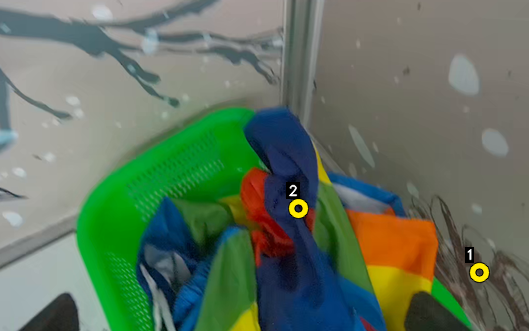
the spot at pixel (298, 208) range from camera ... 11.9 inches.
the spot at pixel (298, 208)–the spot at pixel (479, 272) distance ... 9.8 inches.
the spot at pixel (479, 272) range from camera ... 16.0 inches.
